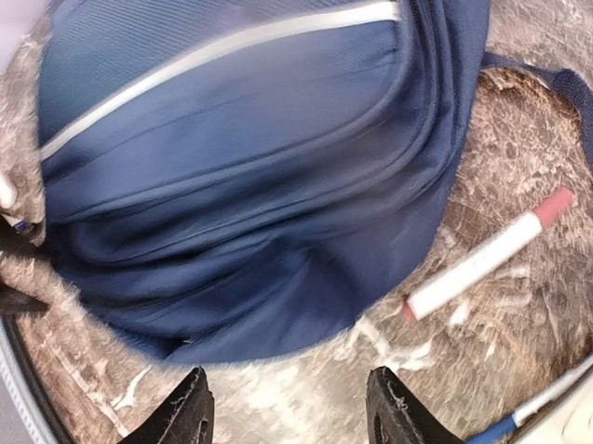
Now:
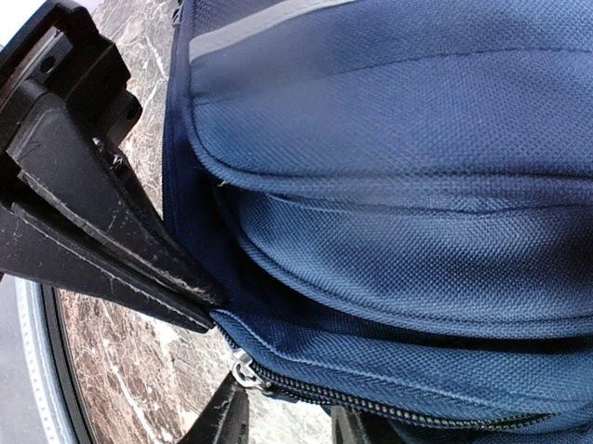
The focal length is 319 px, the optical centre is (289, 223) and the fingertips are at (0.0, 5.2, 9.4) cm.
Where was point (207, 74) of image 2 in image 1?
[49, 167]
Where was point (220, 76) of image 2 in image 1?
[58, 166]
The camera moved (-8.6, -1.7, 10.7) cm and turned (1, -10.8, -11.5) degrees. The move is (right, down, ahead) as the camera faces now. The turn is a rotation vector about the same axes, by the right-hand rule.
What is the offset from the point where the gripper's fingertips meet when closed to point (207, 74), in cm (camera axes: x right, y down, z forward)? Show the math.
Same point in image 1: (49, 167)
Lens distortion: too large to triangulate
Depth by eye ≈ 8.8 cm
Right of the camera ≈ -2.5 cm
Down from the camera ≈ -4.6 cm
From the fingertips = (right, down, depth) - fingertips = (-2.5, -4.6, 8.8) - (0.0, 5.2, 9.4) = (-2.5, -9.8, -0.6) cm
Between the fingers? no
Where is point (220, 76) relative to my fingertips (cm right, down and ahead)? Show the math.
Same point in image 1: (58, 166)
Lens distortion: too large to triangulate
Depth by eye ≈ 8.6 cm
Right of the camera ≈ -2.0 cm
Down from the camera ≈ -4.3 cm
From the fingertips = (right, down, depth) - fingertips = (-2.0, -4.3, 8.6) - (0.0, 5.2, 9.4) = (-2.0, -9.5, -0.8) cm
Between the fingers? no
